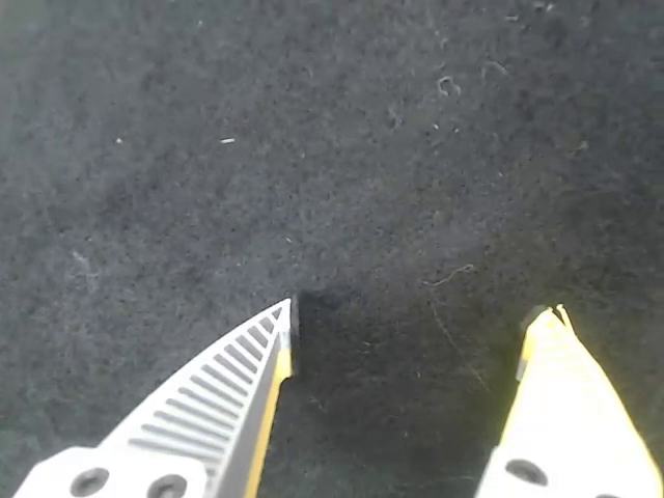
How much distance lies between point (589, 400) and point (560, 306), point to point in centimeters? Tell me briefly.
approx 4.2cm
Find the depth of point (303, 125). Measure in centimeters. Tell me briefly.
11.8cm.
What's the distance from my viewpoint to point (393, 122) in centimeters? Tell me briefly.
I'd estimate 11.7cm.
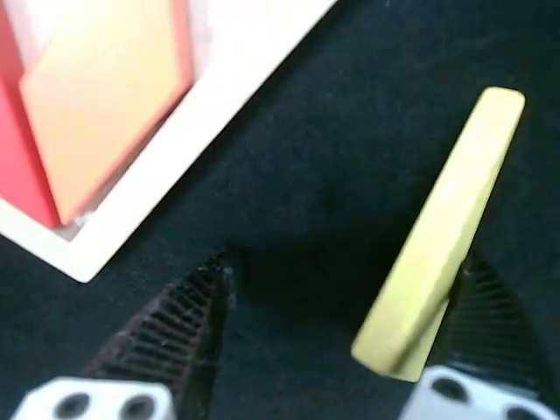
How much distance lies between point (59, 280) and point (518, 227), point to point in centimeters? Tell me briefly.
approx 13.3cm
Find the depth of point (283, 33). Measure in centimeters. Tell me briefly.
7.8cm.
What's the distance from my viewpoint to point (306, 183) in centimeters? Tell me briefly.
I'd estimate 10.3cm.
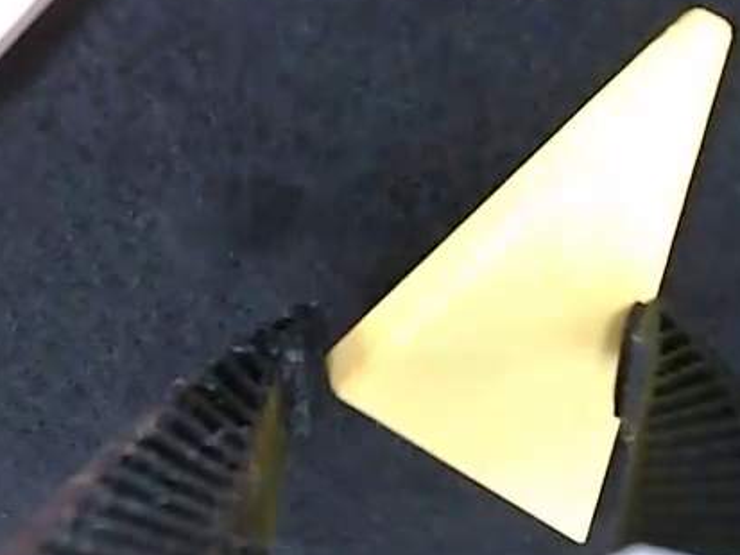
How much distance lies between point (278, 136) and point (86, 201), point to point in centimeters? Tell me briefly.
approx 3.4cm
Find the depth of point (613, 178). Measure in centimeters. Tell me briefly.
11.1cm.
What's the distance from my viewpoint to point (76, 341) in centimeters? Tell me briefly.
I'd estimate 14.6cm.
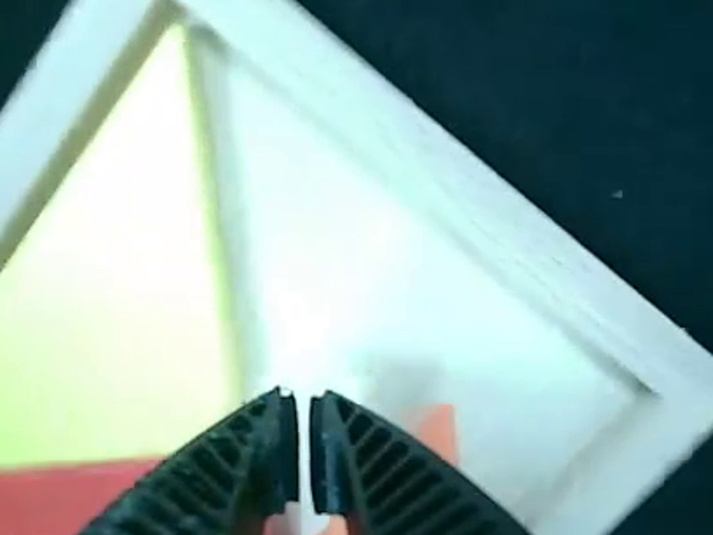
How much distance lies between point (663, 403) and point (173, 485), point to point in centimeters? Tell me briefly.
approx 9.0cm
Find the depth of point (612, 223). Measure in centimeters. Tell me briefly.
14.1cm.
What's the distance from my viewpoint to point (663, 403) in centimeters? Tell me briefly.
I'd estimate 14.4cm.
